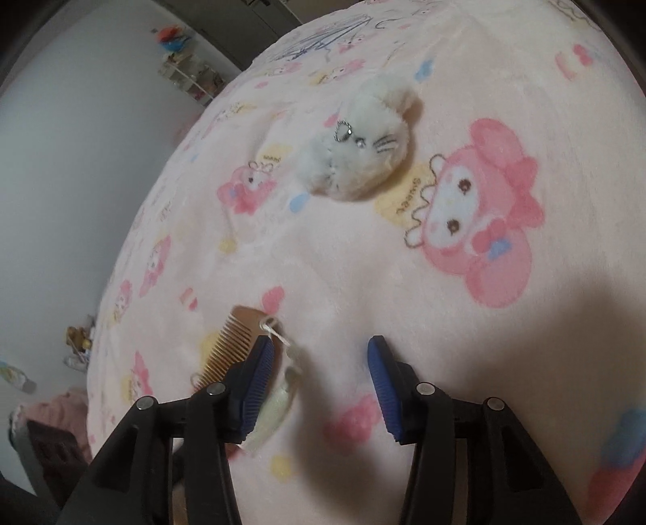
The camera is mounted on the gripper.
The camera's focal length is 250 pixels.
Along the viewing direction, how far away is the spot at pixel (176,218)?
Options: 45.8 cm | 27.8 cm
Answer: 27.8 cm
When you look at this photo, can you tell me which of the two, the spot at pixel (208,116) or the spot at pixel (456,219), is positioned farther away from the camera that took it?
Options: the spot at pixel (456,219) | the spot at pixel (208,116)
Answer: the spot at pixel (208,116)
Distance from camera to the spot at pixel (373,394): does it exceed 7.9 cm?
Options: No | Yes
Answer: Yes
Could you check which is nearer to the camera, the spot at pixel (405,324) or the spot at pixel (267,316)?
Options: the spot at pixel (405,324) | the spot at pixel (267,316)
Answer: the spot at pixel (405,324)
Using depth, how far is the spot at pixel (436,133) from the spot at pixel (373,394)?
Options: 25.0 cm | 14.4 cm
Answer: 14.4 cm
